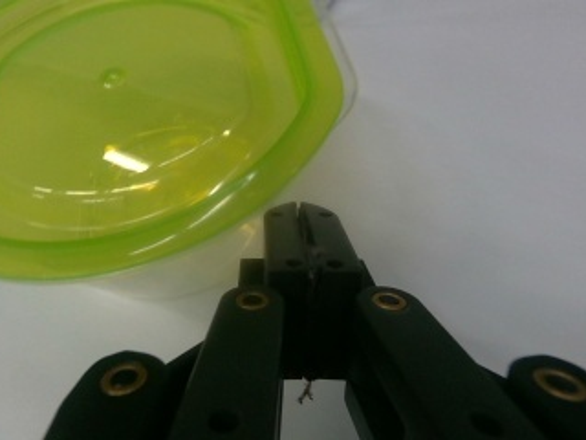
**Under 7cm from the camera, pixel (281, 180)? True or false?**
False.

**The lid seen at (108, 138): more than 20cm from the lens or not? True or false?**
False.

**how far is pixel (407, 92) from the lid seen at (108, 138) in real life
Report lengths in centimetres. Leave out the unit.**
12.5

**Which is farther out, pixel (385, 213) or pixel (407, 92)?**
pixel (407, 92)

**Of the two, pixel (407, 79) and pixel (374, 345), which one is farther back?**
pixel (407, 79)

